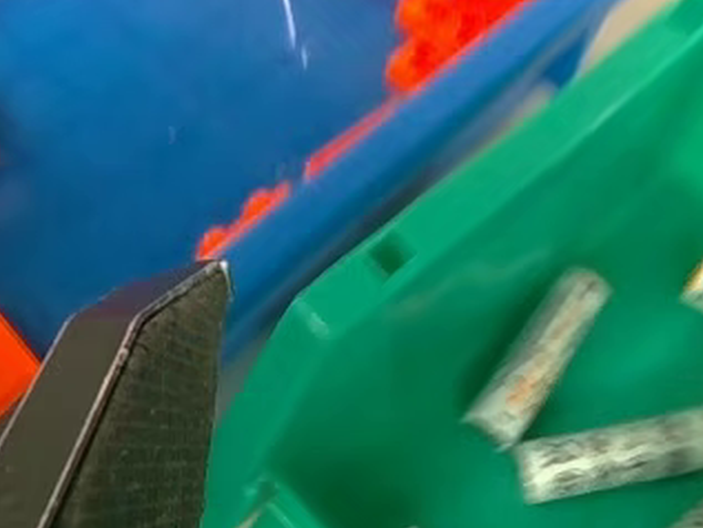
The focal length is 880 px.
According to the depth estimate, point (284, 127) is 25.0 centimeters from the camera.
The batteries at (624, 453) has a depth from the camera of 20.3 centimeters.
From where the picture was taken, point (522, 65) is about 19.0 centimeters away.
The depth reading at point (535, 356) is 21.3 centimeters.
